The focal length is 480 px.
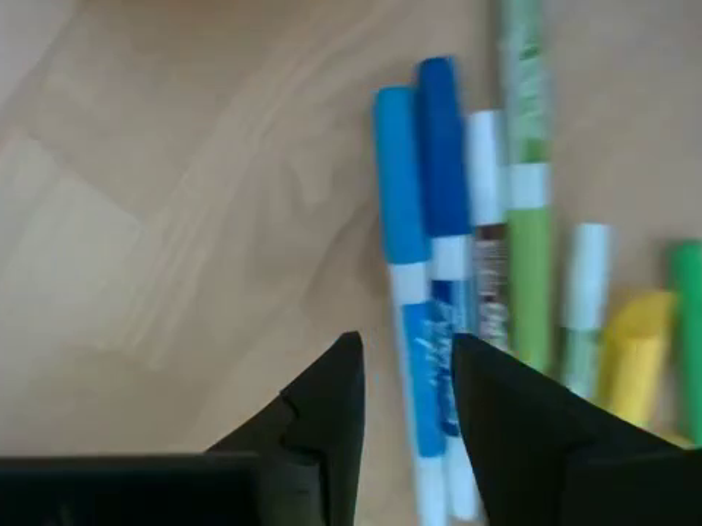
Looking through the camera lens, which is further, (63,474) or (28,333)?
(28,333)

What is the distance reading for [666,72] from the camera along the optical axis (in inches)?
5.29

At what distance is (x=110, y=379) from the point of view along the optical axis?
163 mm

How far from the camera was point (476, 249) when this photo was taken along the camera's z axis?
138 mm

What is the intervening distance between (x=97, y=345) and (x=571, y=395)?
15.0 centimetres

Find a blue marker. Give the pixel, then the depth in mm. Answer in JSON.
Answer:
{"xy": [398, 278], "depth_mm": 144}

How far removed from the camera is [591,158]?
14.0 cm

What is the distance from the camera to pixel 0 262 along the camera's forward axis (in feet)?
0.515

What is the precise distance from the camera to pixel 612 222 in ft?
0.472

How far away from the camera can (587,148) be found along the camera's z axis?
0.140 meters

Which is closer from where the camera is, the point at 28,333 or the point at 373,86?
the point at 373,86

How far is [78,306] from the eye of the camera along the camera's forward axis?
6.25 inches

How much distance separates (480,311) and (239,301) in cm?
7.7

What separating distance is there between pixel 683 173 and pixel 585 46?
49 millimetres

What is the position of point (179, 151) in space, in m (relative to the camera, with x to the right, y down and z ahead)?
(-0.053, -0.034, 0.147)

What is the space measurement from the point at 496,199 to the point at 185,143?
0.312 ft

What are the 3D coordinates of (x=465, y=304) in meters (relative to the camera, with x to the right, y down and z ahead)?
(0.034, 0.012, 0.140)

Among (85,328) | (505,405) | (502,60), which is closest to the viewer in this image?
(505,405)
